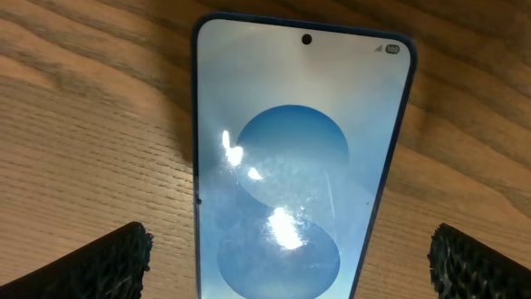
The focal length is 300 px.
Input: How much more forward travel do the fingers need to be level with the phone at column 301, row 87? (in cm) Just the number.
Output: 2.7
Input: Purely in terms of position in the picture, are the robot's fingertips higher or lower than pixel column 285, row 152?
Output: Lower.
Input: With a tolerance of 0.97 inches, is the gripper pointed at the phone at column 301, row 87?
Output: No.
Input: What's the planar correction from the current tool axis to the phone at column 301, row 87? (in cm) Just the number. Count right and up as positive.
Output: 0.4, 4.3
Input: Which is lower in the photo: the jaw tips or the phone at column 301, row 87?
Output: The jaw tips.
